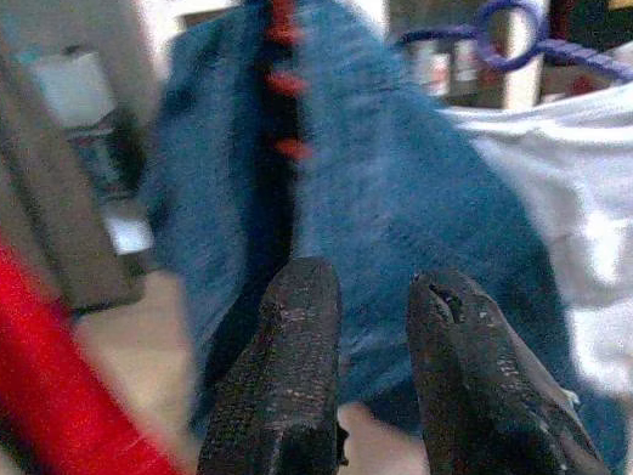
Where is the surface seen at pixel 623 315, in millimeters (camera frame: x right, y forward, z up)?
(203, 318, -51)

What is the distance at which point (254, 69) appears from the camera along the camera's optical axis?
0.26 meters

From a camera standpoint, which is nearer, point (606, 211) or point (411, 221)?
point (411, 221)

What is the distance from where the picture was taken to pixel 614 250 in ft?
1.00

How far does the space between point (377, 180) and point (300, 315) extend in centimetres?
15.6

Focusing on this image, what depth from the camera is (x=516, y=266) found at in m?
0.24

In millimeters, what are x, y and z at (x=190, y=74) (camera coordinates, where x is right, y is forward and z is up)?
(-72, 286, 93)

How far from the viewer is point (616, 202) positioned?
0.962 ft

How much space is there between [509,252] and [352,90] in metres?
0.11

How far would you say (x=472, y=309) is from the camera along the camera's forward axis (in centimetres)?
7.5

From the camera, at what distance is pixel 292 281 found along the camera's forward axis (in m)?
0.08

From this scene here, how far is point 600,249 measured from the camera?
12.22 inches

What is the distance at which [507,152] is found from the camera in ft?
1.04

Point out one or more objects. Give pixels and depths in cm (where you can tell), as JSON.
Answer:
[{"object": "jeans", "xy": [405, 197], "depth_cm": 22.3}, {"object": "purple hanger", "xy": [508, 27]}]

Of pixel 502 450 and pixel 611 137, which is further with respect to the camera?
pixel 611 137

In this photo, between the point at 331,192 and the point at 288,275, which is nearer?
the point at 288,275

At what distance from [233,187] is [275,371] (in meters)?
0.21
